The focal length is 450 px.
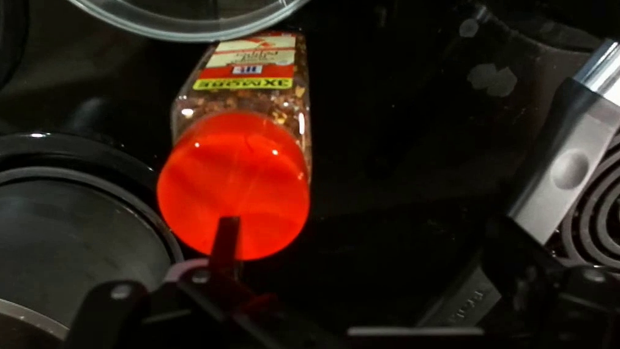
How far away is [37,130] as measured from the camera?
30.9 centimetres

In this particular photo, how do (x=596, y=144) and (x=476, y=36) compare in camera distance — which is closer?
(x=596, y=144)

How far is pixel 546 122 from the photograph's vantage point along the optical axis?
0.772 feet

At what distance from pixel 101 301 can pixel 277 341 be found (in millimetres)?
45

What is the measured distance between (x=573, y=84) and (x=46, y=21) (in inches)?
11.73

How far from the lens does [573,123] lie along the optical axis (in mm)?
224

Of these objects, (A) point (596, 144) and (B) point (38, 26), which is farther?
(B) point (38, 26)

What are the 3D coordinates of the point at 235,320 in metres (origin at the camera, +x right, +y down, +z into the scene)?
(-0.015, 0.030, 0.090)

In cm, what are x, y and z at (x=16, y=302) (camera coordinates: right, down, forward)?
(-15.0, 6.5, 21.9)

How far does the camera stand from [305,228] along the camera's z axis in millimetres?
360

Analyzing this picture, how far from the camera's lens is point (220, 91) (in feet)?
0.60

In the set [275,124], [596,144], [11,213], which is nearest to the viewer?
[275,124]

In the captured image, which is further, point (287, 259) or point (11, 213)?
point (287, 259)

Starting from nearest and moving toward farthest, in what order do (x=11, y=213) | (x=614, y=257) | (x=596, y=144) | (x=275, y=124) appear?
(x=275, y=124) < (x=596, y=144) < (x=11, y=213) < (x=614, y=257)

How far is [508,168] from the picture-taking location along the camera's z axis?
336 millimetres

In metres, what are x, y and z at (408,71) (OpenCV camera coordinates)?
(0.063, -0.066, 0.297)

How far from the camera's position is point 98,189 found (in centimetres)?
32.1

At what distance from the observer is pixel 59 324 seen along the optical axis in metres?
0.23

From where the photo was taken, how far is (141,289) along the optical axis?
0.351 ft

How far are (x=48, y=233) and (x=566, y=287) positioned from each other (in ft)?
0.88

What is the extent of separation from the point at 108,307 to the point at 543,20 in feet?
0.94

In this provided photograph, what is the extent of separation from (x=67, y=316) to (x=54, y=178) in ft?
0.41

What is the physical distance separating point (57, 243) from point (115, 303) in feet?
0.64
